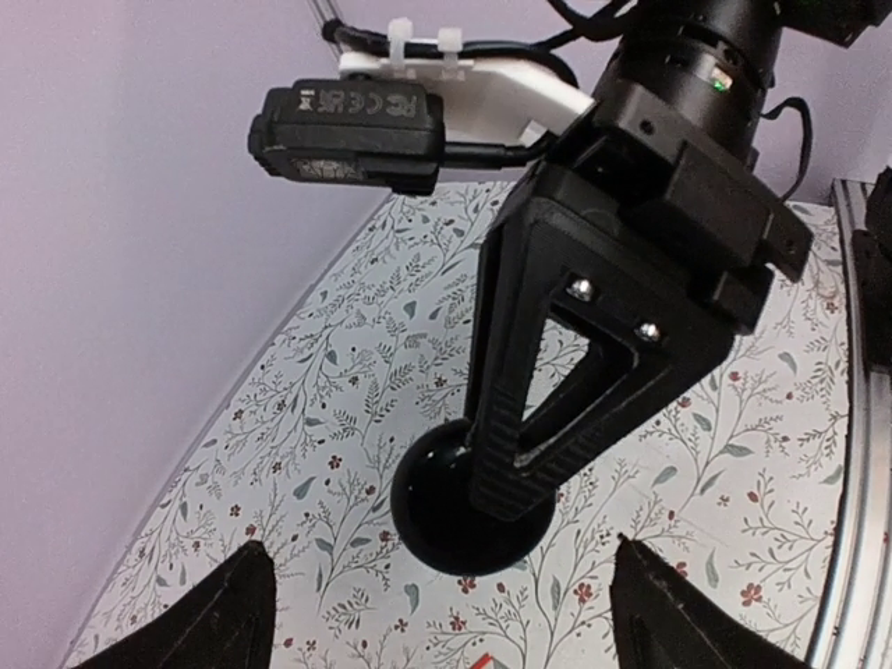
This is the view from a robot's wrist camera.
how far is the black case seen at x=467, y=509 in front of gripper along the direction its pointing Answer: 2.7 cm ahead.
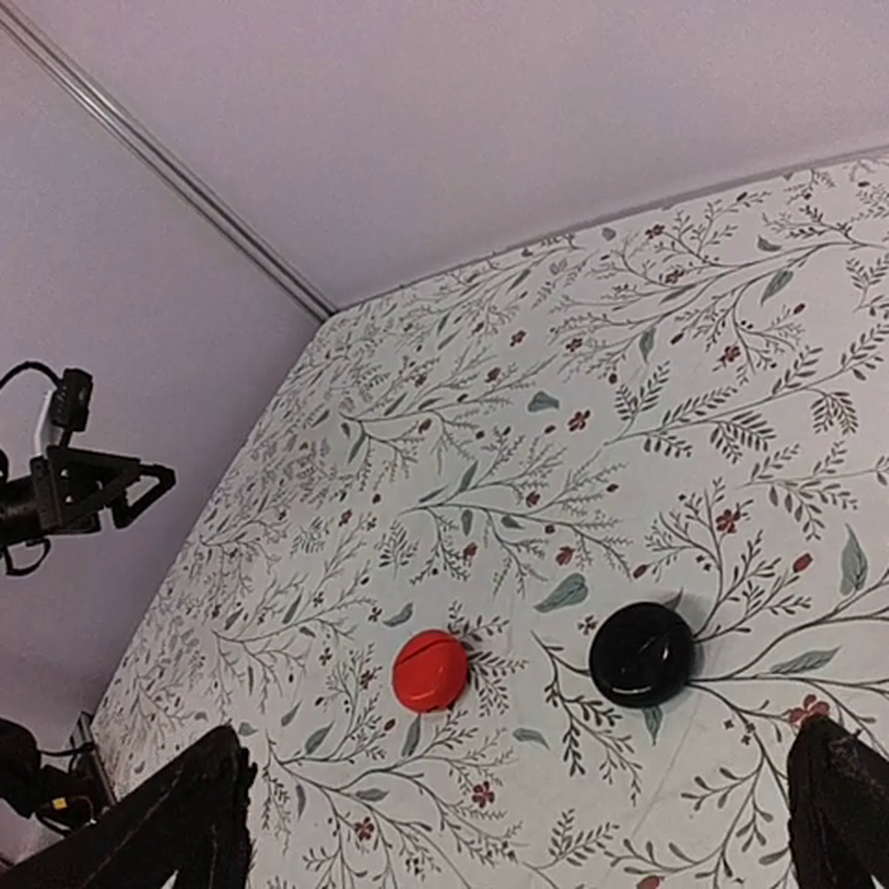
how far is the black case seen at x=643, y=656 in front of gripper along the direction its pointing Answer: 13.2 cm ahead.
